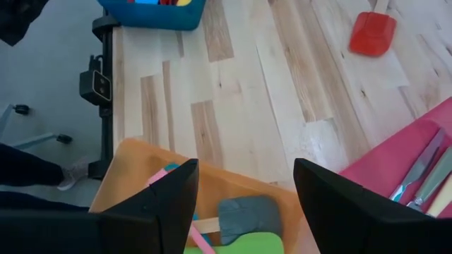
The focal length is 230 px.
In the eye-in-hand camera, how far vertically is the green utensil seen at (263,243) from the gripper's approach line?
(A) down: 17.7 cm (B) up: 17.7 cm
A
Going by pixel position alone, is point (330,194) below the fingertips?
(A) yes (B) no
A
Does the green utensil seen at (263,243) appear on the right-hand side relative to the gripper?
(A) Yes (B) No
A
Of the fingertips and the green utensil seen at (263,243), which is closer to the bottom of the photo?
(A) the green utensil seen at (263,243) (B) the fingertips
A
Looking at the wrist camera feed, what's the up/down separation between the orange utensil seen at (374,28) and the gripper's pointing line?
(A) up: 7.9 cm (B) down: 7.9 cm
A
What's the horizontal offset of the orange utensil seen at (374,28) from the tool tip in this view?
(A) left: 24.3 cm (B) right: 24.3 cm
B
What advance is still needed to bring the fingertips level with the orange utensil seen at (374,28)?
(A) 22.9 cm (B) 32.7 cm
B
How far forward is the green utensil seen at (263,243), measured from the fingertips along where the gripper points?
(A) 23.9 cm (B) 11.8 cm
B
